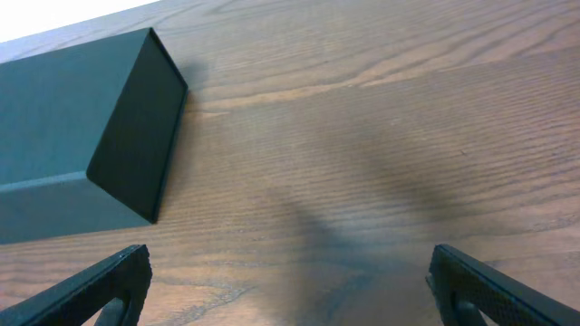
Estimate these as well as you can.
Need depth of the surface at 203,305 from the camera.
Approximately 8 in.

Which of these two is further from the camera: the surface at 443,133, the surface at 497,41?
The surface at 497,41.

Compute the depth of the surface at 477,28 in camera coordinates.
Approximately 12 in.

